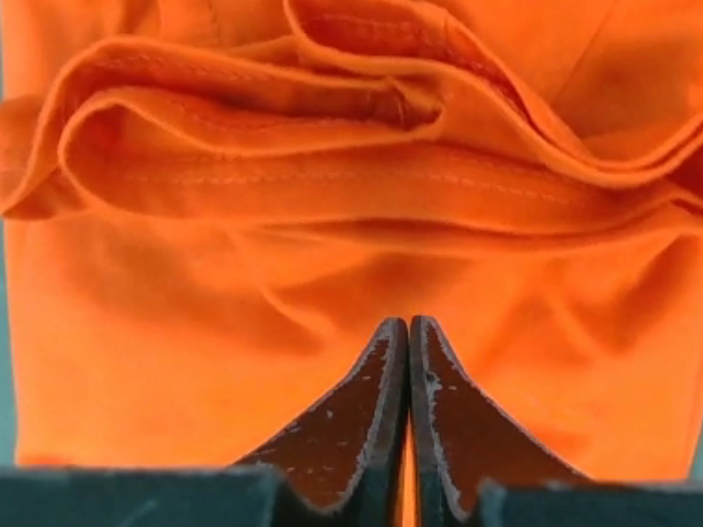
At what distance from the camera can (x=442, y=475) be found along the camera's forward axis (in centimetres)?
7.3

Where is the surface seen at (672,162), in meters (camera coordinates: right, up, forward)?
(0.069, 0.022, 0.149)

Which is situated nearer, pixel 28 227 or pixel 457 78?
pixel 457 78

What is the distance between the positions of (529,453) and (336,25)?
0.12 metres

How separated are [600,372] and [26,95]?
16.5 cm

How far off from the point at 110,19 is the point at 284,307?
0.305 ft

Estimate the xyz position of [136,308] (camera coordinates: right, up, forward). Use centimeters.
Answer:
(-5.9, -1.2, 20.8)

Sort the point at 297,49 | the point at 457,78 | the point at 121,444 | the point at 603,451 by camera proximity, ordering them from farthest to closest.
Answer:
the point at 121,444 → the point at 603,451 → the point at 297,49 → the point at 457,78

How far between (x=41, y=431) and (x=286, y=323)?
3.78 inches

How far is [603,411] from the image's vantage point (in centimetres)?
19.2

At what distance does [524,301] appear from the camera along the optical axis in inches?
7.50

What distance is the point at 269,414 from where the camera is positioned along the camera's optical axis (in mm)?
208

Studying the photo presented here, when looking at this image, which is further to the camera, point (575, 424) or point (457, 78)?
point (575, 424)

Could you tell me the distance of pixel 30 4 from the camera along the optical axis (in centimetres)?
20.5

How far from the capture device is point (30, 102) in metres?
0.19

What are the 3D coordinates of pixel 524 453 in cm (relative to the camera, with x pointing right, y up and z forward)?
(1.9, -2.1, 8.0)

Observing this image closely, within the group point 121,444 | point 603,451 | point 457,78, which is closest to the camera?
point 457,78

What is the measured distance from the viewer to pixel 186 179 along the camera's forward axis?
0.575ft

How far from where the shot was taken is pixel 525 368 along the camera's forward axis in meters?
0.19

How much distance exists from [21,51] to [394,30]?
11.1 centimetres

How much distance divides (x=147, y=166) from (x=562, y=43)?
0.356 ft

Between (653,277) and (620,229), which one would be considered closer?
(620,229)

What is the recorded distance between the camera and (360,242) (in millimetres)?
173
